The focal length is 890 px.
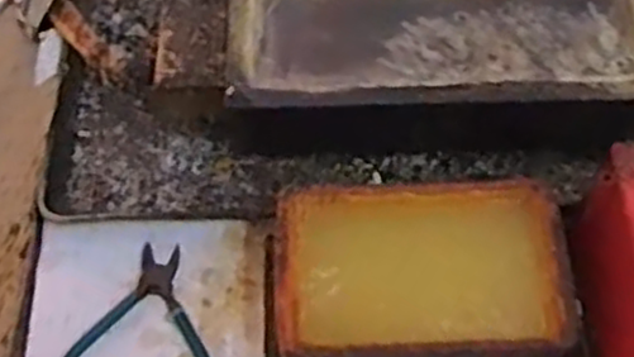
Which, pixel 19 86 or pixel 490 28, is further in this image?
pixel 19 86

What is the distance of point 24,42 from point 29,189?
15.8 centimetres

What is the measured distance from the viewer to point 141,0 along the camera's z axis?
2.779 feet

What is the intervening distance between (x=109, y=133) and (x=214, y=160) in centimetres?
9.4

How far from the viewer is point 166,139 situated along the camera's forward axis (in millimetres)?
758

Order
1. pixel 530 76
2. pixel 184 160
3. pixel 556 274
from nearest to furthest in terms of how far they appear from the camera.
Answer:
pixel 556 274 → pixel 530 76 → pixel 184 160

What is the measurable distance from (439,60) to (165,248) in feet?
0.848

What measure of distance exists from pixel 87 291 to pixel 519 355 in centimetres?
32.5

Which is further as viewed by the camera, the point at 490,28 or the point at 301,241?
the point at 490,28

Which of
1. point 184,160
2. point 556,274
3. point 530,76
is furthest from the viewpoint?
point 184,160

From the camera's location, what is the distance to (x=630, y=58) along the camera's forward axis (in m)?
0.679

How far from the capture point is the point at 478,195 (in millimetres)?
653

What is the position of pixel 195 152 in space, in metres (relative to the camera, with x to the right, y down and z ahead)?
(-0.100, -0.021, 0.749)

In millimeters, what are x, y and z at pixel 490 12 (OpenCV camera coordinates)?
(139, -133, 707)

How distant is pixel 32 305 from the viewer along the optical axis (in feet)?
2.252

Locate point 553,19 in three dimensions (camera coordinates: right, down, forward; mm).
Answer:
(189, -127, 703)

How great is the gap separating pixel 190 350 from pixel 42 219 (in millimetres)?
162

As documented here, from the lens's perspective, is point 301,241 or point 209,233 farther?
point 209,233

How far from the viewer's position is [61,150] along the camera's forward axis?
743 mm

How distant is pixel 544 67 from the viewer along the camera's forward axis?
681mm

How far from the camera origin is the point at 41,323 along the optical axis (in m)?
0.677

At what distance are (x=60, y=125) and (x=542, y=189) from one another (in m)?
0.394

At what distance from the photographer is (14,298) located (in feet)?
2.287
